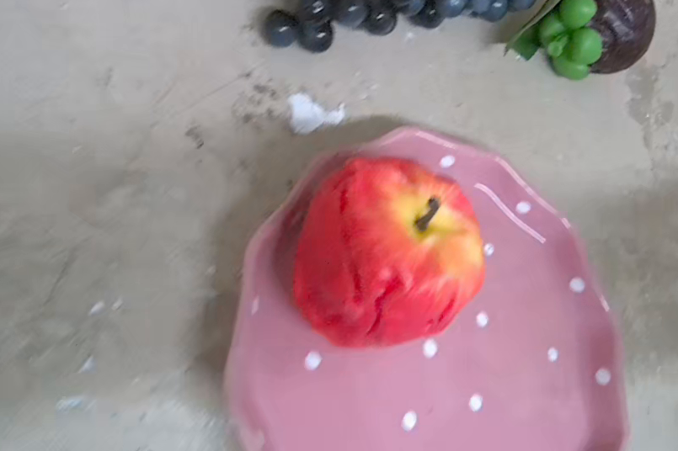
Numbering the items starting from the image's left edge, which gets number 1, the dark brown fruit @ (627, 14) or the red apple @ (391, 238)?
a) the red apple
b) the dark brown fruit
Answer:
a
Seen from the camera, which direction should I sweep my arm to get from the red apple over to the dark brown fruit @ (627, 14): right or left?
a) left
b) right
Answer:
b
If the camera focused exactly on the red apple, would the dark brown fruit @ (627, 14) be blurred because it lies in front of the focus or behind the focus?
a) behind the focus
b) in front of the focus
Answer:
a
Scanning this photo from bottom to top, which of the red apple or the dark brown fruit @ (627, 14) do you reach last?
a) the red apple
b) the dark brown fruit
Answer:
b
